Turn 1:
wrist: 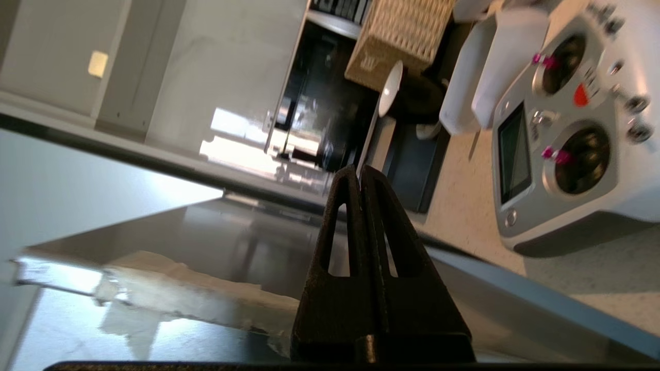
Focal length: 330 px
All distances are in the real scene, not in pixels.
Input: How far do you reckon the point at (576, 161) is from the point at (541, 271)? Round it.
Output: Approx. 12 cm
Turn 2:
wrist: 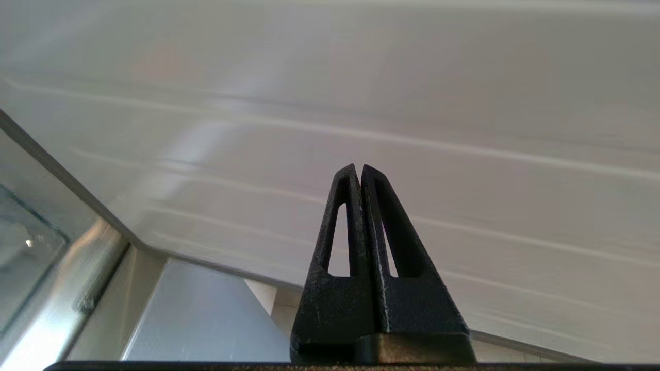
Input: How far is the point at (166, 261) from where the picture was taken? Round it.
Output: Approx. 41 cm
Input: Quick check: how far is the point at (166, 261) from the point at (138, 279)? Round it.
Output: Approx. 4 cm
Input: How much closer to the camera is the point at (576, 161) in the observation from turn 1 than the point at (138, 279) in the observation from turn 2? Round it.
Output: 14 cm
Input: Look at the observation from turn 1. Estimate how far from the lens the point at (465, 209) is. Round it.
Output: Approx. 44 cm
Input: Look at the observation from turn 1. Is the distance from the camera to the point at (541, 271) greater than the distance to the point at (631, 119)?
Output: Yes
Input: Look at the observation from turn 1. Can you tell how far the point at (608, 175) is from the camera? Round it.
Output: Approx. 21 cm
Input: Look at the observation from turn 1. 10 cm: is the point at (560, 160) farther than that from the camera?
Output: Yes
